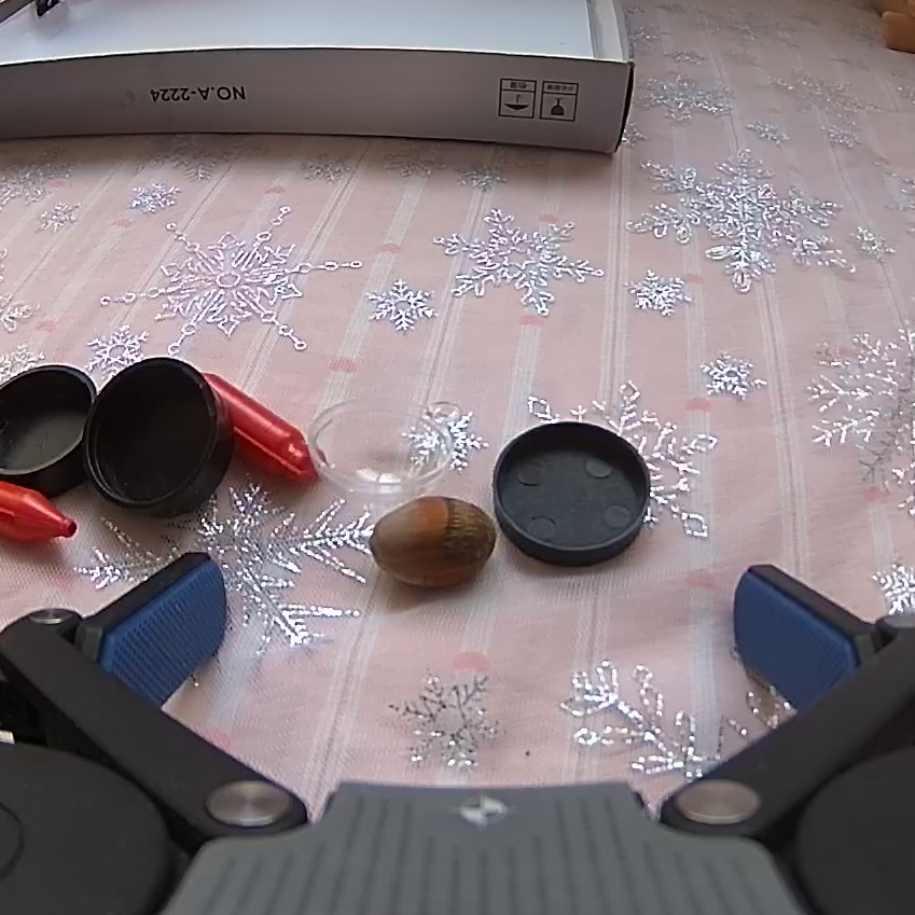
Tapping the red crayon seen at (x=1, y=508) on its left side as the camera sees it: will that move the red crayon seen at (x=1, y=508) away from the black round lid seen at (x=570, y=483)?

No.

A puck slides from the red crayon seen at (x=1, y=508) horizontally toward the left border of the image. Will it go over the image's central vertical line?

No.

